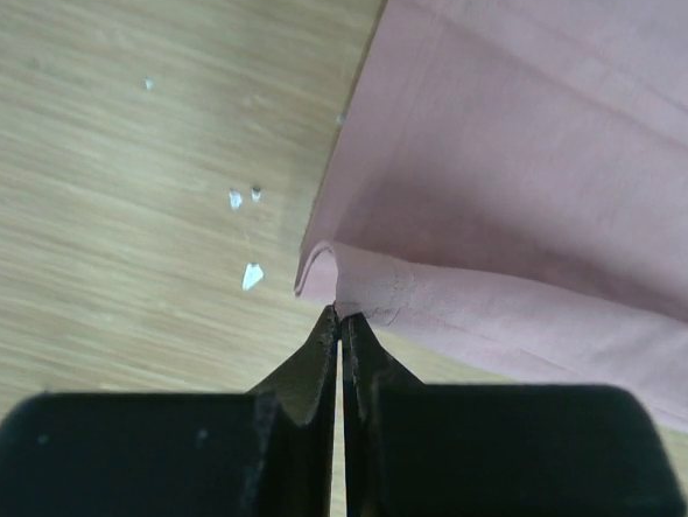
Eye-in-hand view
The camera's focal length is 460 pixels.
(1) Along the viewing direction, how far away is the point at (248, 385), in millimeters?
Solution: 270
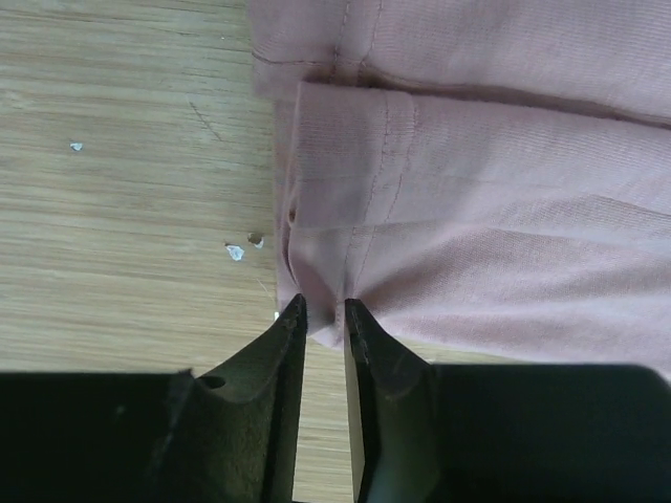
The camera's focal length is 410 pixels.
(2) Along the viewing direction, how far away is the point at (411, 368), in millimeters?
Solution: 82
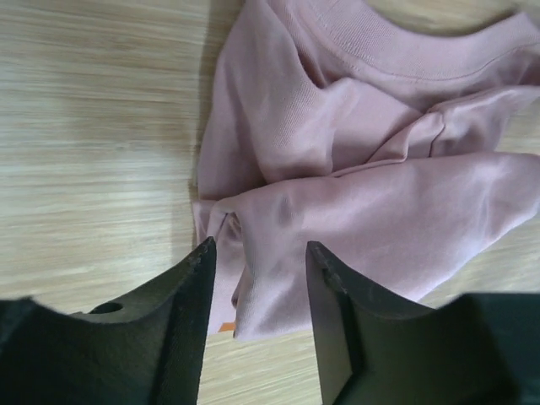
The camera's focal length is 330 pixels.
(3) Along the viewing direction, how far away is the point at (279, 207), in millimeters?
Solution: 152
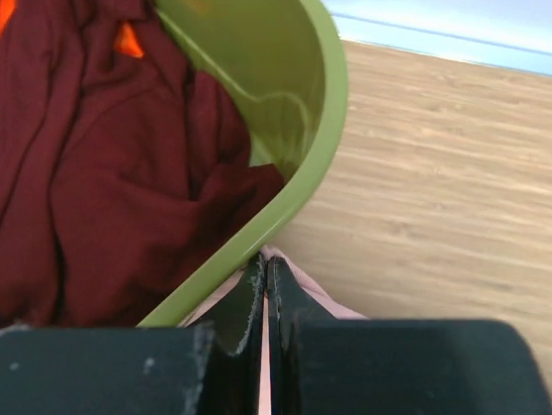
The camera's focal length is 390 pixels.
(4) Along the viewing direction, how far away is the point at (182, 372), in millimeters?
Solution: 32
